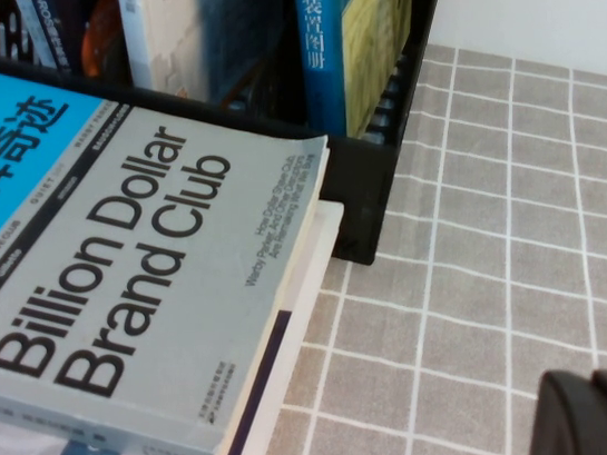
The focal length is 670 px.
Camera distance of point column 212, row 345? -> Roughly 0.264m from the viewpoint.
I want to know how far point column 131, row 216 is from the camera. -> That's 0.306m.
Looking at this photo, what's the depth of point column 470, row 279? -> Roughly 0.413m.
